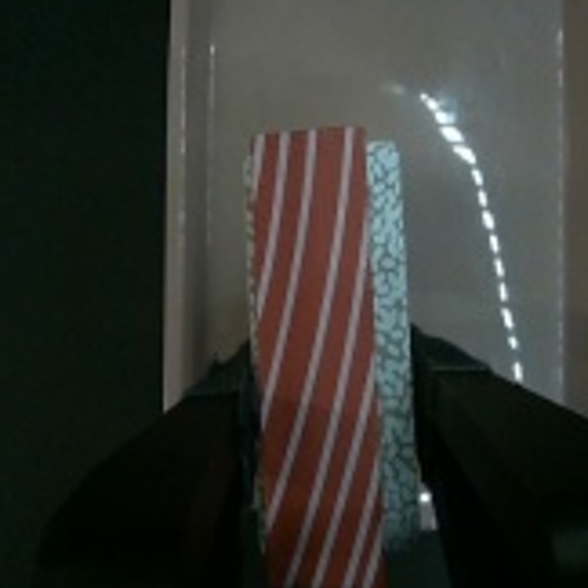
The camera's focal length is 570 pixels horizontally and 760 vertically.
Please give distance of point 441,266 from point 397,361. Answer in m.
Around 0.084 m.

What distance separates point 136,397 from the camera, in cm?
Around 20.8 cm.

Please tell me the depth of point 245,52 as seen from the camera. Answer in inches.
Around 8.3 in.

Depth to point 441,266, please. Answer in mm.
Around 200 mm.

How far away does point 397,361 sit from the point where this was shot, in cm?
Around 12.3 cm.

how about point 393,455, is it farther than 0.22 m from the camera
No.

